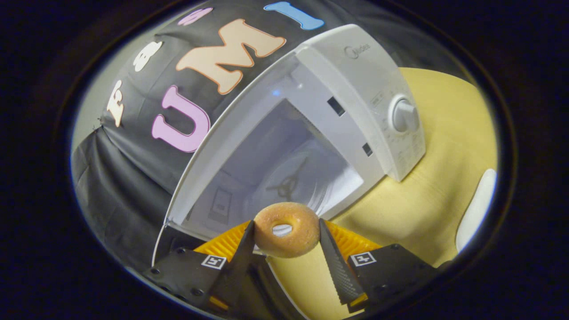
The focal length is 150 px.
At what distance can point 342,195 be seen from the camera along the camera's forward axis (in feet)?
0.685

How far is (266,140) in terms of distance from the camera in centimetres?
35.0

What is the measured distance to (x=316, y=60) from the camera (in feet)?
0.265

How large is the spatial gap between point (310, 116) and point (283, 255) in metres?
0.150

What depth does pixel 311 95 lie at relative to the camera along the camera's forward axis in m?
0.116

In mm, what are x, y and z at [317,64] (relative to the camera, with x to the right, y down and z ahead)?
(26, -89, 85)

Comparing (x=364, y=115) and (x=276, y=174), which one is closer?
(x=364, y=115)

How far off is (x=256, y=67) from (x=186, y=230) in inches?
22.20

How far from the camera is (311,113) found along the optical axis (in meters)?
0.127

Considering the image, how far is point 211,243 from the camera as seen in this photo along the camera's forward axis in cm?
8.2

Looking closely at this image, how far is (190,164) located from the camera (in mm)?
128

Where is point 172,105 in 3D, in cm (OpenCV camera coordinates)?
(-45.1, -26.1, 38.7)

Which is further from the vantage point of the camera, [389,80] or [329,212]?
[329,212]

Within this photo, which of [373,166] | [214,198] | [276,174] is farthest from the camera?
[276,174]

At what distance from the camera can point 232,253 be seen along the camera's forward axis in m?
0.073

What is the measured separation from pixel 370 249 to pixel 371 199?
165 millimetres

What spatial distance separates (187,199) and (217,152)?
0.318 feet

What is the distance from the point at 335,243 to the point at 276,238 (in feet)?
0.178

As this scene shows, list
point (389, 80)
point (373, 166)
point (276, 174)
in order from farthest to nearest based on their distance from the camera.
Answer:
point (276, 174)
point (373, 166)
point (389, 80)

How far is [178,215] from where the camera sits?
16.5 cm

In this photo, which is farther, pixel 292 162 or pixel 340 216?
pixel 292 162

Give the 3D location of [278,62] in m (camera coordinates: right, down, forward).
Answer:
(-0.006, -0.095, 0.091)

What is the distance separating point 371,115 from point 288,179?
25.2 cm
